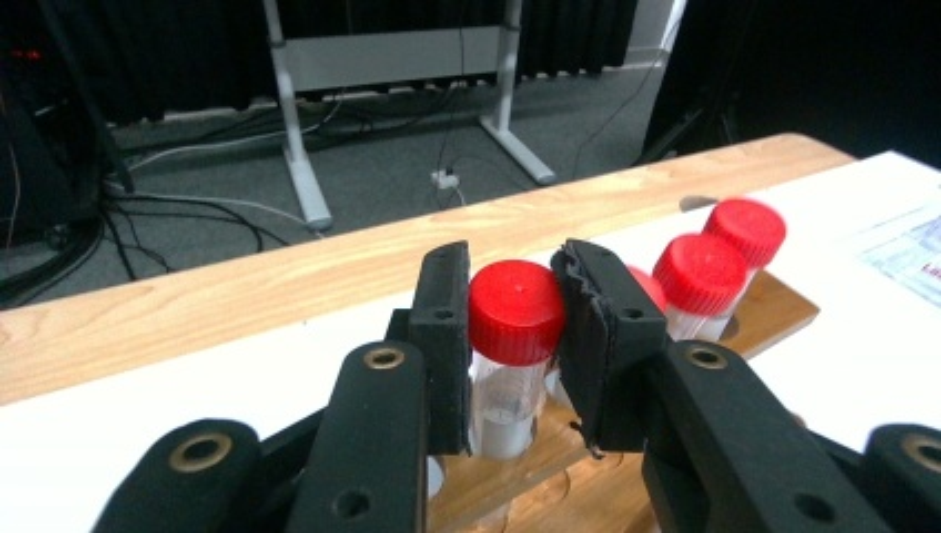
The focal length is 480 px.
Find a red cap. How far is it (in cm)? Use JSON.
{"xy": [518, 309], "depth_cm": 9.0}
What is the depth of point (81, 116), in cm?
121.9
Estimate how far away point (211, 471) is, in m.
0.054
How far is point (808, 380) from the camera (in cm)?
26.4
